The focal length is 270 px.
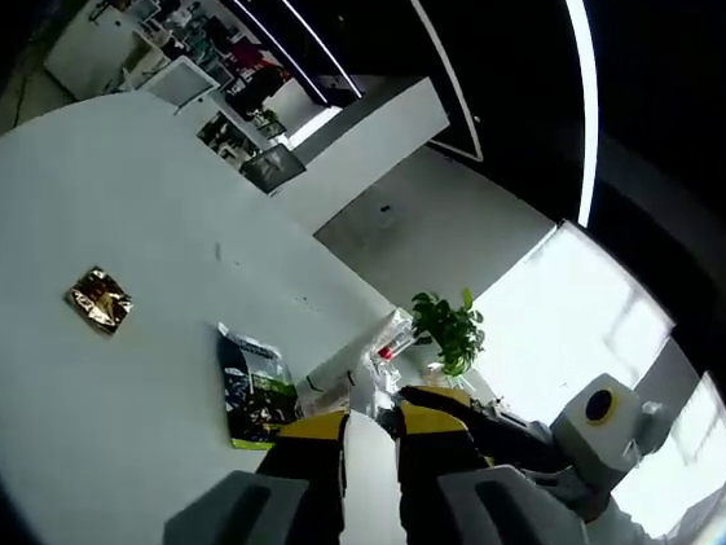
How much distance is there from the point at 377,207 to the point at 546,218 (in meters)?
2.201

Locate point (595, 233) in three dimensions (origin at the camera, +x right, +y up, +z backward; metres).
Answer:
(2.468, 0.446, -2.094)

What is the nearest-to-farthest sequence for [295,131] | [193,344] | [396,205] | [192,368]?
[192,368] → [193,344] → [396,205] → [295,131]

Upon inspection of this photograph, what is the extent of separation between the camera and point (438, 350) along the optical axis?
1.009 metres

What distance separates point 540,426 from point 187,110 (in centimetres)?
238.3

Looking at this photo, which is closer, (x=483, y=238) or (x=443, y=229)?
(x=483, y=238)

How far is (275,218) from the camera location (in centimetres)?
87.8

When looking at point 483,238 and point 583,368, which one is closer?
point 583,368

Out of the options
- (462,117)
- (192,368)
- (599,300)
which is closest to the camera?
(192,368)

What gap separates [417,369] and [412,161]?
142.50 inches

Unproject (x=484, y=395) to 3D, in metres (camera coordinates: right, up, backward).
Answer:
(1.072, -1.086, -2.066)

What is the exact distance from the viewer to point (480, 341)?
111.6 cm

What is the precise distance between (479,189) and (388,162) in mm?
1187

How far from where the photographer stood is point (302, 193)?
2.819m

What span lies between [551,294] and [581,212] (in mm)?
847

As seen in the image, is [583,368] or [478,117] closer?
[583,368]

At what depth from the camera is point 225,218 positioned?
0.548 meters

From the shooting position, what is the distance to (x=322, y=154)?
8.649ft

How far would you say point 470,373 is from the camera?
225.0 cm

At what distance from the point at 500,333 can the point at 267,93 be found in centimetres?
414.5

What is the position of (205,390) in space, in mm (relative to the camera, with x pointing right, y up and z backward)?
(-160, -115, -221)

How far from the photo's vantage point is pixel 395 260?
10.468 ft

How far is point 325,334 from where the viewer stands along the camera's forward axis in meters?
0.571
